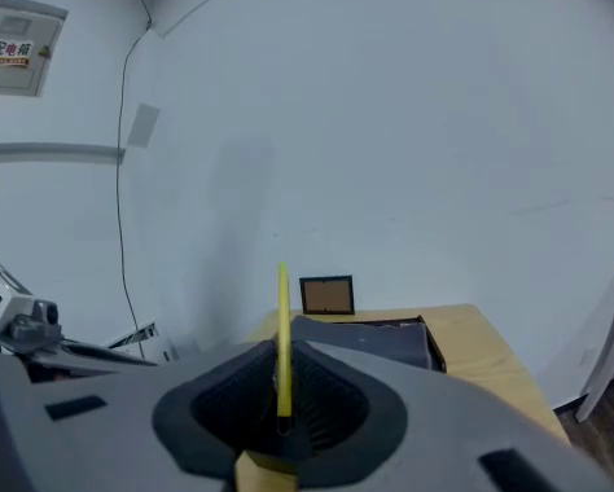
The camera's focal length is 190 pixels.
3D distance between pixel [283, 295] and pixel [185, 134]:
80cm
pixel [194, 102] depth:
57cm
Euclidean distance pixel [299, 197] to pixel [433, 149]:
36cm
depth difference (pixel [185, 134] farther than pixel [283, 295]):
48cm
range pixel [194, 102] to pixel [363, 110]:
62cm
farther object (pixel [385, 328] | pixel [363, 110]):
Pixel [363, 110]
